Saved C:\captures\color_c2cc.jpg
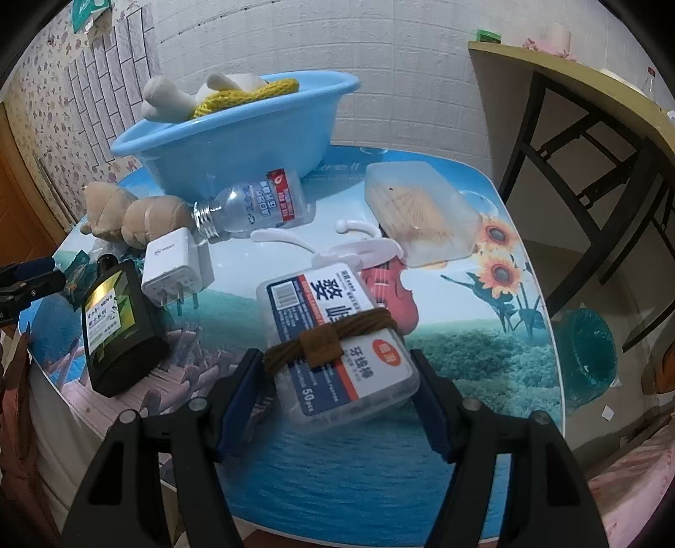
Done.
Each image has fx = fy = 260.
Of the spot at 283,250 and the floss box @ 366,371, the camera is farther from the spot at 283,250.
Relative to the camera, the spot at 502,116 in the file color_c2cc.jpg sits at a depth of 50.3 centimetres.
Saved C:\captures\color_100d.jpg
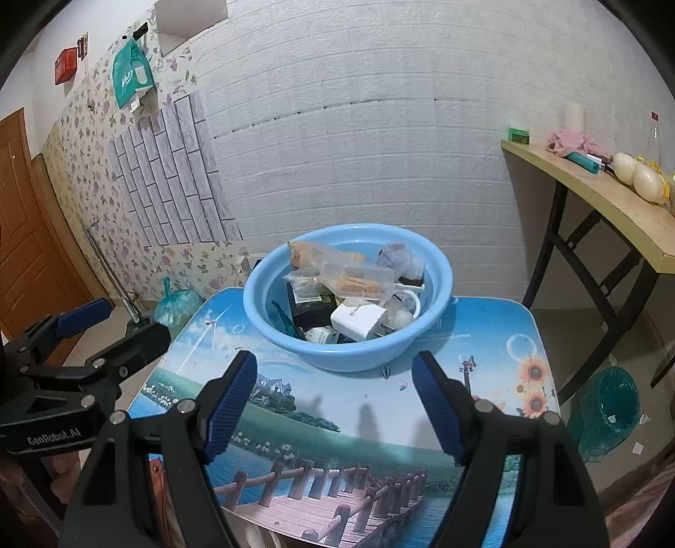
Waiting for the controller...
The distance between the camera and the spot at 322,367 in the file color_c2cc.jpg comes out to 9.3 centimetres.
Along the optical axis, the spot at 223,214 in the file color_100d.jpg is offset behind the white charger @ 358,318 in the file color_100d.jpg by 62.3 centimetres.
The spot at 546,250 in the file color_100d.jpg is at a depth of 57.7 centimetres.
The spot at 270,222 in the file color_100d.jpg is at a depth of 85.5 centimetres.
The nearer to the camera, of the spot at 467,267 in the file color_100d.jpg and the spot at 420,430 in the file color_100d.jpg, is the spot at 420,430 in the file color_100d.jpg.
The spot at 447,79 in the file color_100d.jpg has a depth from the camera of 46.0 centimetres.
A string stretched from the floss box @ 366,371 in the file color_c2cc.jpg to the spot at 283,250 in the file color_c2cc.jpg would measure 11.3 centimetres.
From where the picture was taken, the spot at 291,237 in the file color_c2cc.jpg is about 18.2 centimetres away.
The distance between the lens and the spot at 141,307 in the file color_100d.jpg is 138.8 centimetres.
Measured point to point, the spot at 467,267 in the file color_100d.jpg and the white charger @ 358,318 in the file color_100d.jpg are 72.1 centimetres apart.
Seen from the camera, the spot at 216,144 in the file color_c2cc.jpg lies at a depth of 14.1 centimetres.
